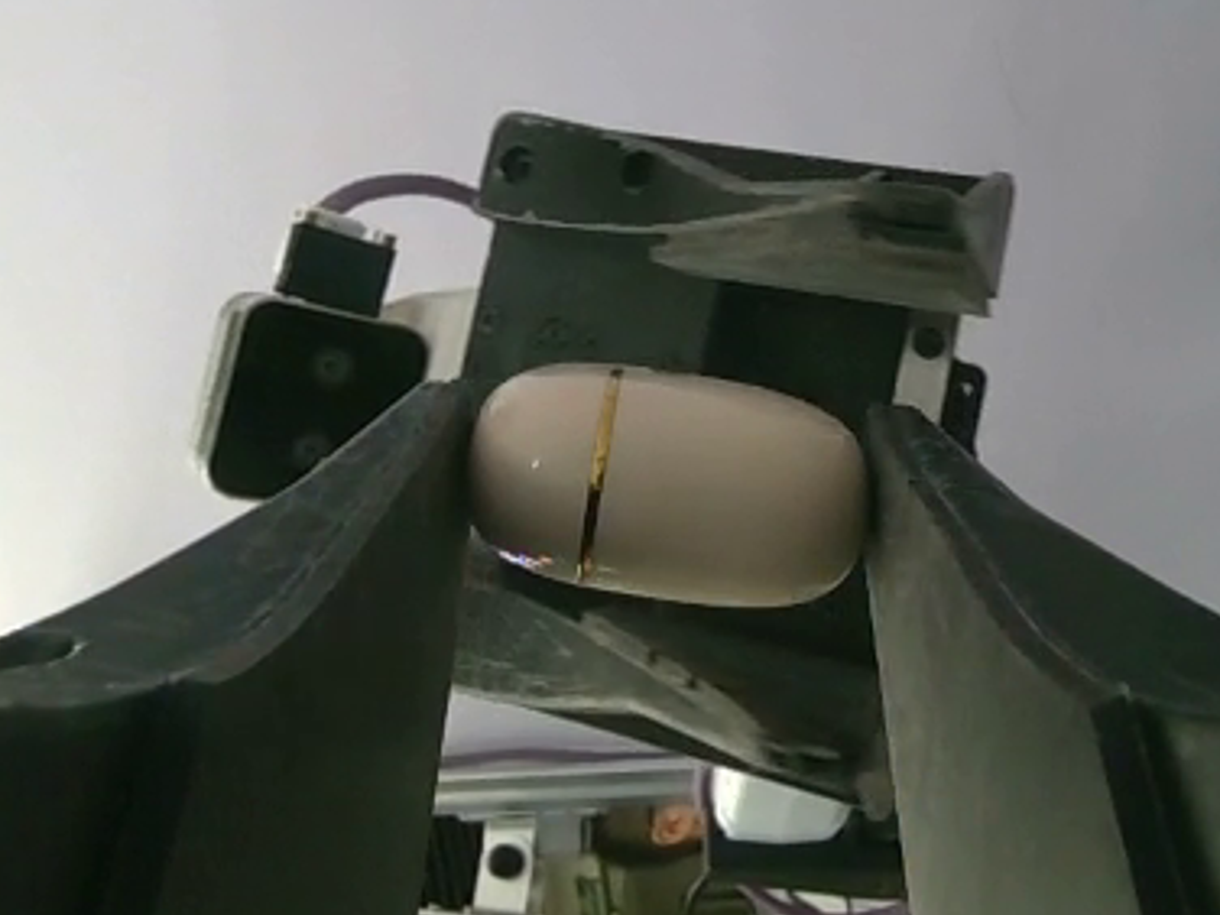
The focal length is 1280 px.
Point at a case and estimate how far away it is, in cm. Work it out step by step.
Pixel: (721, 491)
Opposite edges: (654, 597), (683, 375)
Size in pixels = √((683 - 654)² + (597 - 375)²) = 224 px
True size ≈ 2.3 cm
Depth = focal length · true size / size in pixels = 1280 · 2.3 / 224 = 13.1 cm
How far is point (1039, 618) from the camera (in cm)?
8.1
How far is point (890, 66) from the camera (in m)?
0.715
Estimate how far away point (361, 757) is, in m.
0.091
